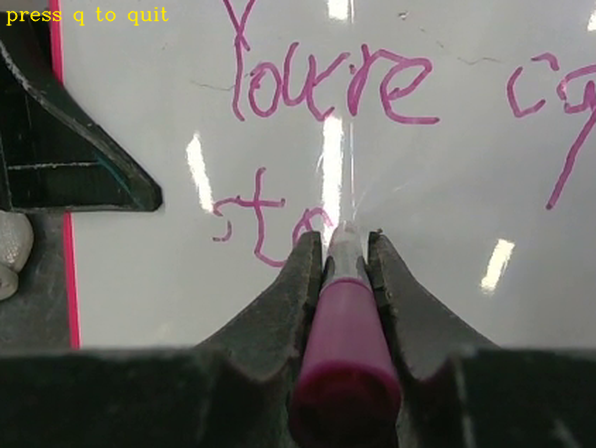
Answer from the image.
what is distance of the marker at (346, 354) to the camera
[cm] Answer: 7.5 centimetres
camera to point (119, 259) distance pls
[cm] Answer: 30.3 centimetres
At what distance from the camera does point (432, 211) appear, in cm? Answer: 21.6 centimetres
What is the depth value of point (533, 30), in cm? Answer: 18.2 centimetres
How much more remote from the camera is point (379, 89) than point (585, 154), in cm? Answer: 3.0 centimetres
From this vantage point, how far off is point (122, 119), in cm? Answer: 27.9 centimetres
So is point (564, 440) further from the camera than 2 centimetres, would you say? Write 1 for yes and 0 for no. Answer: 1
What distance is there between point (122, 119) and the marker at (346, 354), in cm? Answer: 23.5 centimetres
